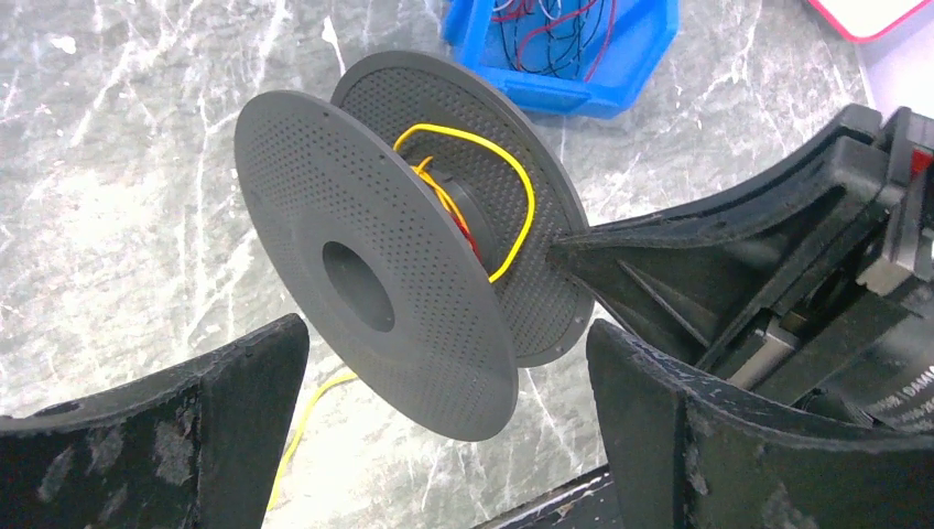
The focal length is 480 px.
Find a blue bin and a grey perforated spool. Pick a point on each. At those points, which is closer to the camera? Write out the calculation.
Blue bin: pixel (565, 96), depth ≈ 37.9 cm
Grey perforated spool: pixel (375, 261), depth ≈ 19.8 cm
Comparison: 19.8 < 37.9
Answer: grey perforated spool
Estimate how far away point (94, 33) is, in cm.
33.0
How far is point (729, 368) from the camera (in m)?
0.162
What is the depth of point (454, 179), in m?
0.234
